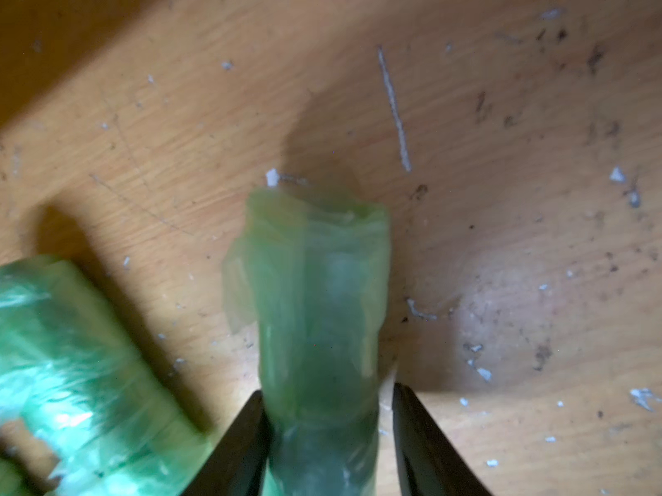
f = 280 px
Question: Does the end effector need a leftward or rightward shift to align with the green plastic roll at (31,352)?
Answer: left

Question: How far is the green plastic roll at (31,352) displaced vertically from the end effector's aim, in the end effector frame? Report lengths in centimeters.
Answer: up 2.1cm

